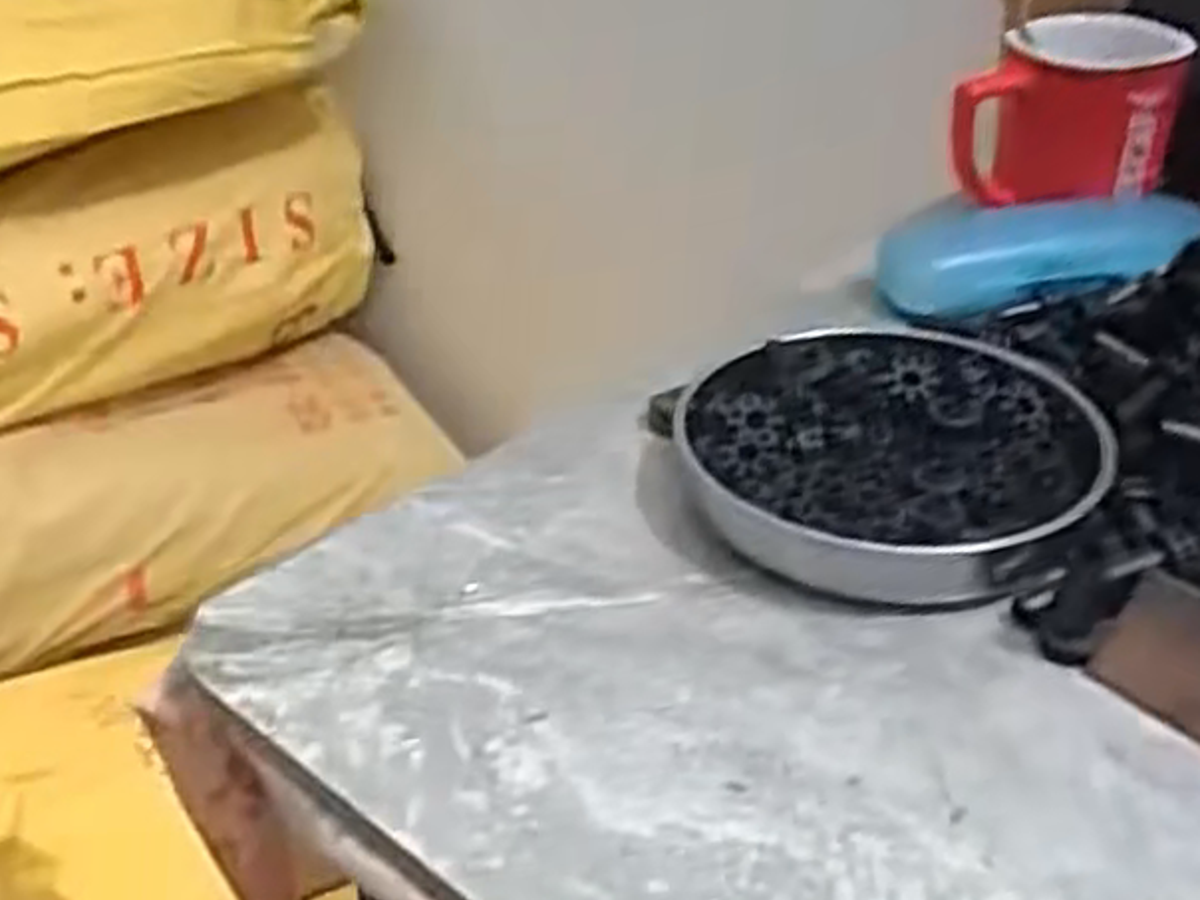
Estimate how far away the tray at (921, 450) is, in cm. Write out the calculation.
Edges: (671, 421), (1114, 484)
Physical size ≈ 15.2 cm
Size in pixels = √((1114 - 671)² + (484 - 421)²) = 447 px
Focal length ≈ 1400 px
Distance from the camera = focal length · physical size / size in pixels = 1400 · 15.2 / 447 = 47.6 cm
